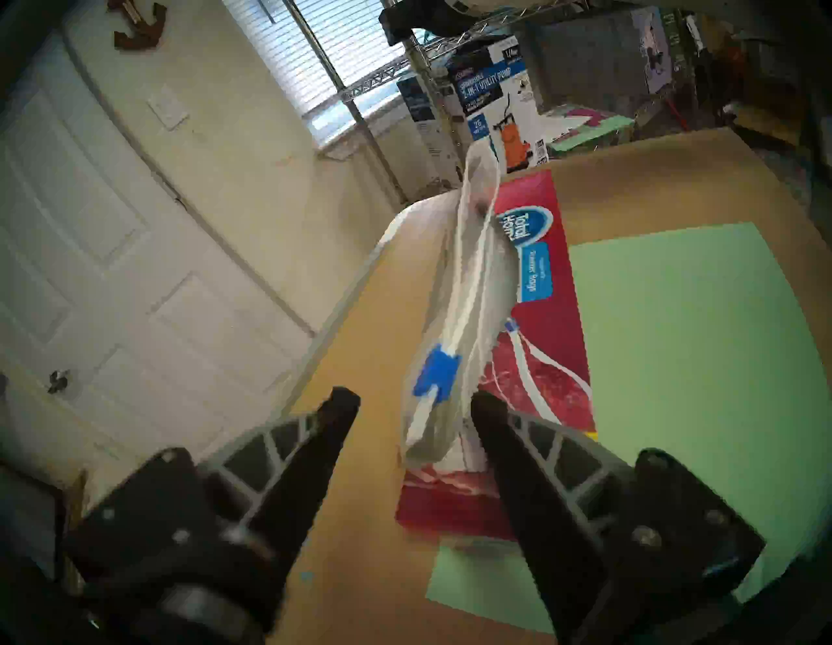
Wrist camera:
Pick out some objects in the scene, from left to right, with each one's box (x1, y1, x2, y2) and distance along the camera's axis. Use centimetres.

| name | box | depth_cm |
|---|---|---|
| white window blind | [224, 0, 404, 143] | 87.6 |
| green paper sheet | [426, 539, 553, 634] | 13.8 |
| green paper sheet | [550, 115, 634, 152] | 75.7 |

